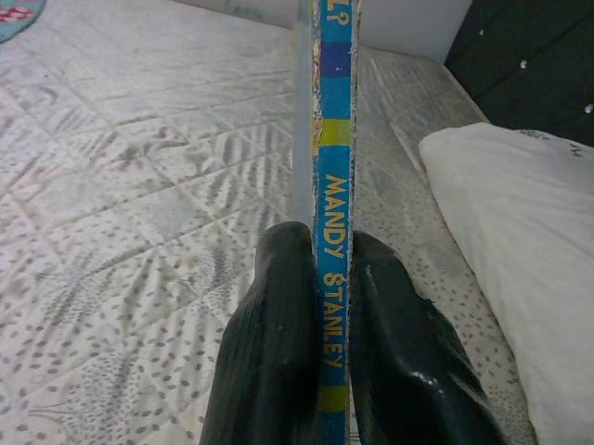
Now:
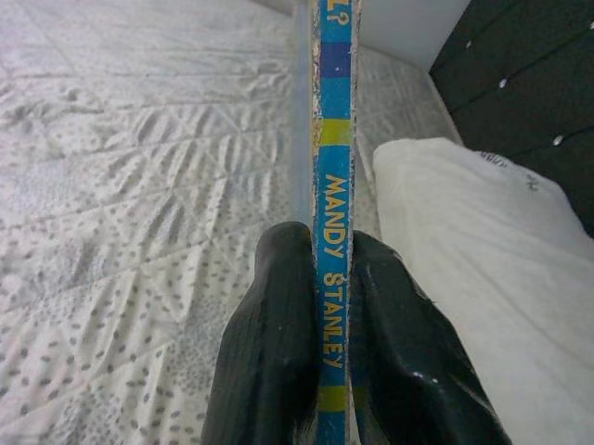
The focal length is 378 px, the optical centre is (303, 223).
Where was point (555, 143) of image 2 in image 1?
[586, 111]
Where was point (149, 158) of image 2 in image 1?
[238, 176]
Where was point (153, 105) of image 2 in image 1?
[225, 130]
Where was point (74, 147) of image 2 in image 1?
[179, 175]
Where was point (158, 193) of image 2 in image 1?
[254, 204]
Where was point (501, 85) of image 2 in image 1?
[522, 66]
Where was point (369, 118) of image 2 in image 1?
[403, 114]
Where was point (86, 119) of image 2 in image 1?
[179, 150]
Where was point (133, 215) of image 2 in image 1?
[242, 224]
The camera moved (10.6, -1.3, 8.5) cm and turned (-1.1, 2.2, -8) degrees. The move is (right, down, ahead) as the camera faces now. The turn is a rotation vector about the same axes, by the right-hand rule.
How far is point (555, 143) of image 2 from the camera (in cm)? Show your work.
Same point in image 1: (586, 111)
Lens distortion: small
Corrected for the turn = (586, 111) rotated by (1.1, -2.2, 8) degrees = (578, 145)
Disparity in x = 578 - 555 = 23 px
Pixels from centre = 578 - 303 = 275 px
Depth = (focal length * move right - pixels from centre * move ahead) / disparity = (378 * 10.6 - 275 * 8.5) / 23 = (4006.8 - 2337.5) / 23 = 1669.3 / 23 = 72.6 cm
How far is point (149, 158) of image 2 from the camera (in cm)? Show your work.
Same point in image 1: (238, 176)
Lens distortion: small
Corrected for the turn = (238, 176) rotated by (1.1, -2.2, 8) degrees = (231, 159)
Disparity in x = 231 - 149 = 82 px
Pixels from centre = 231 - 303 = -72 px
Depth = (focal length * move right - pixels from centre * move ahead) / disparity = (378 * 10.6 - (-72) * 8.5) / 82 = (4006.8 - (-612)) / 82 = 4618.8 / 82 = 56.3 cm
